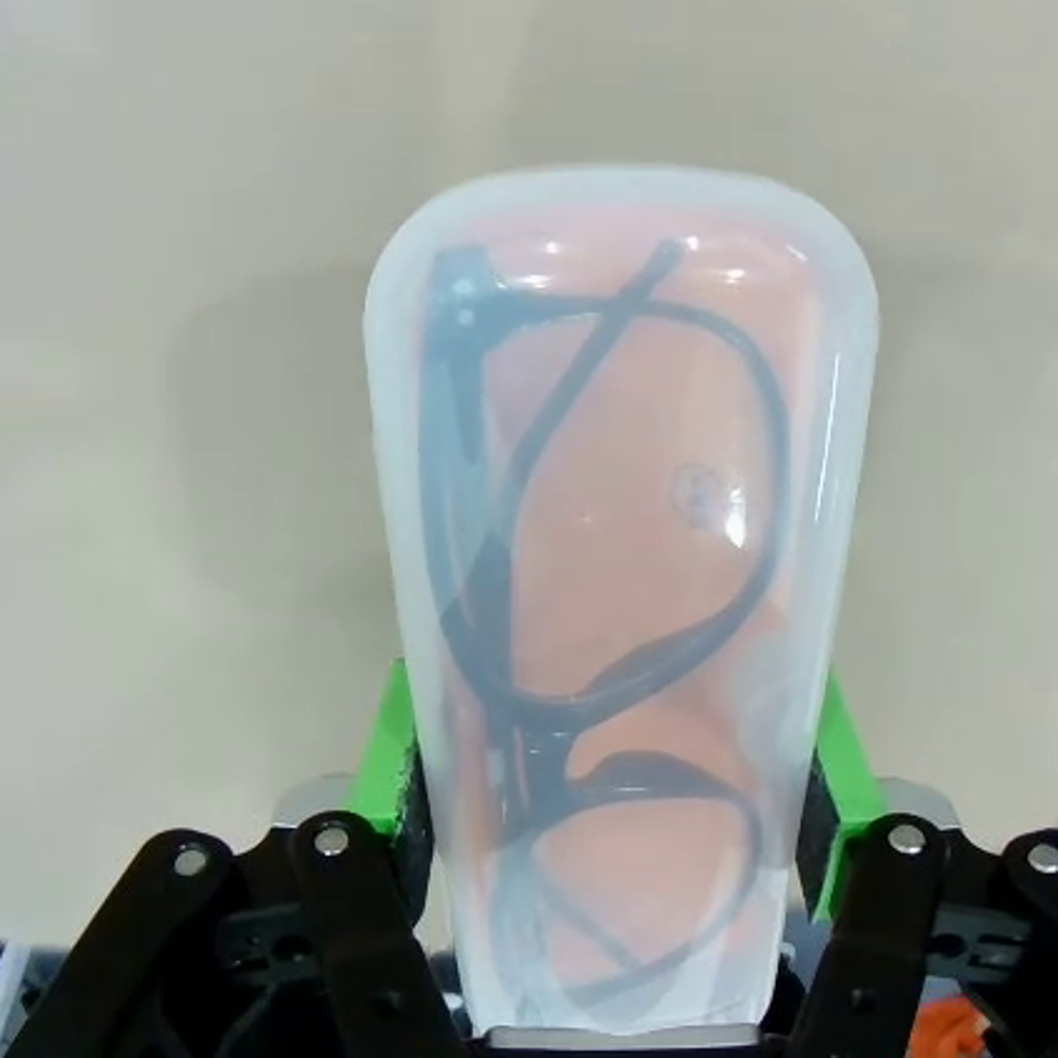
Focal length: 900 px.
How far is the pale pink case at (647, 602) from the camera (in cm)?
11.5
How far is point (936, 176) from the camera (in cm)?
18.6
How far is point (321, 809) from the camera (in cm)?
10.7
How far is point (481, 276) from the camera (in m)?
0.10
